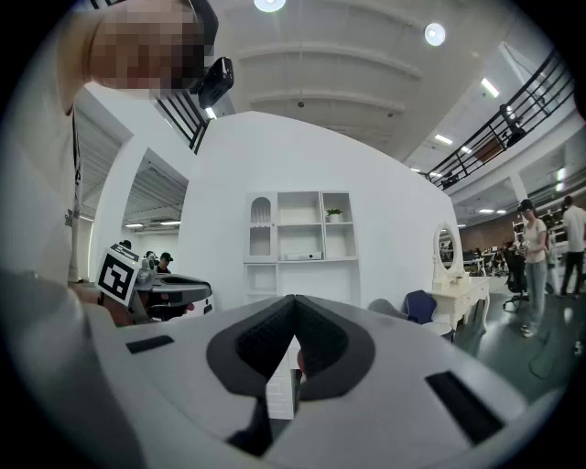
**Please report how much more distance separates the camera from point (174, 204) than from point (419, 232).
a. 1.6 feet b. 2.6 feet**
b

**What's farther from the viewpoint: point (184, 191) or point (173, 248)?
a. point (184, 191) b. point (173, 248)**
b

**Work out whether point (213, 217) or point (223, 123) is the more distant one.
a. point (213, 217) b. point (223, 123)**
b

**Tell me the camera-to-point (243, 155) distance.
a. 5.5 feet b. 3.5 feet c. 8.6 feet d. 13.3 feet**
a

